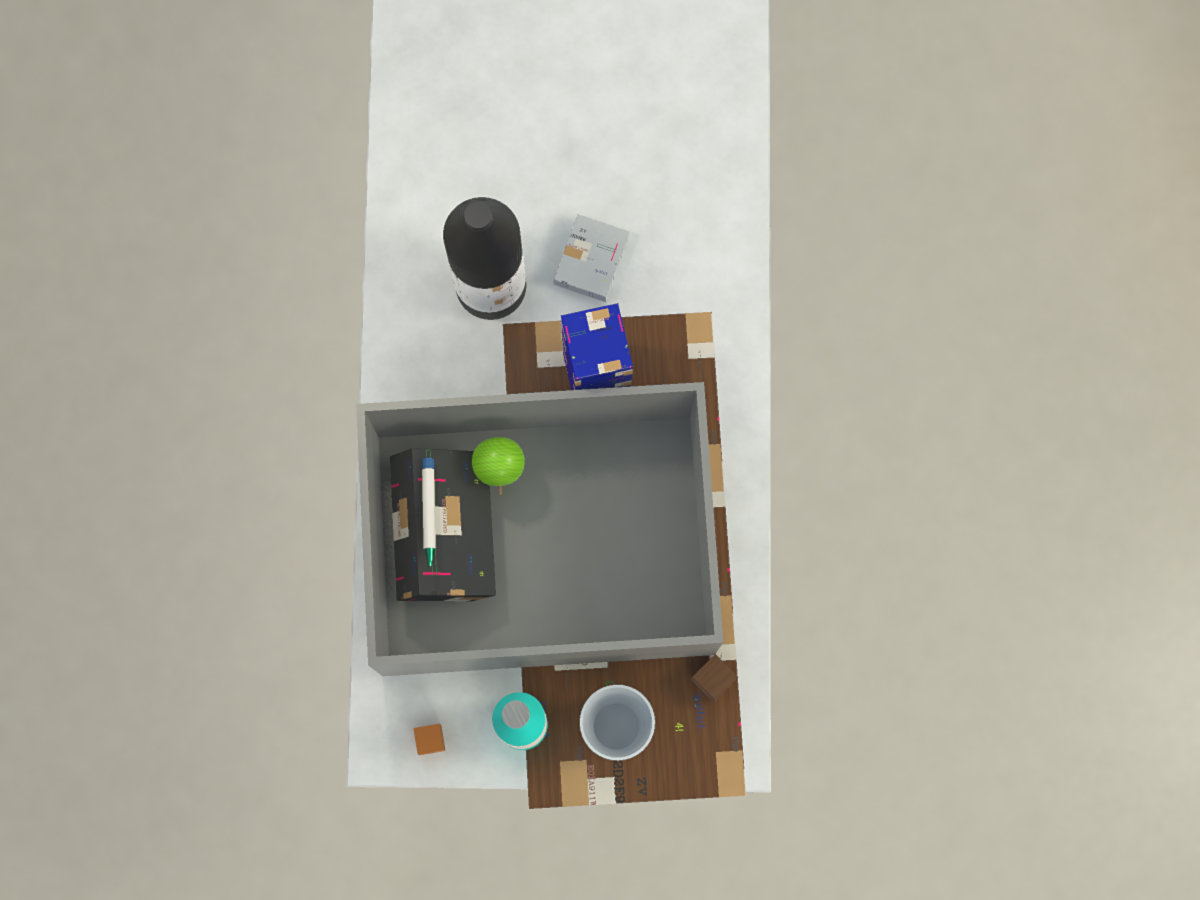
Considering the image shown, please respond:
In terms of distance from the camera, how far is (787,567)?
3.468 meters

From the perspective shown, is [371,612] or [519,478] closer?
[371,612]

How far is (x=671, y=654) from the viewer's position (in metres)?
2.563

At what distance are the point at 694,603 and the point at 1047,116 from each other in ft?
4.523

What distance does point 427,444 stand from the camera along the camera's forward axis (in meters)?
2.653

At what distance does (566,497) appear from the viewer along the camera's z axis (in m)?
2.643

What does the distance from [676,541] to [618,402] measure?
0.206 meters

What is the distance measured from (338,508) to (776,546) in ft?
2.310

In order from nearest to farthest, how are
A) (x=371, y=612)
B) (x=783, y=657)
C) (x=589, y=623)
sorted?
(x=371, y=612) → (x=589, y=623) → (x=783, y=657)

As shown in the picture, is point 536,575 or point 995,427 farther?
point 995,427

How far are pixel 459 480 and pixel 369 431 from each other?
0.124 meters

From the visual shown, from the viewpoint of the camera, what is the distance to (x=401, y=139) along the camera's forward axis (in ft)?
8.941

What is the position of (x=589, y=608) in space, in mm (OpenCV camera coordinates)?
(-13, 191, 2619)

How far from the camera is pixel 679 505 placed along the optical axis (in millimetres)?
2641

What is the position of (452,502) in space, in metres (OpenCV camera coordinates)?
(-0.174, 0.062, 2.565)

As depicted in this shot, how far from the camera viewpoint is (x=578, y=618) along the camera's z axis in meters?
2.617

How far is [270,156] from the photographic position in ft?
11.760
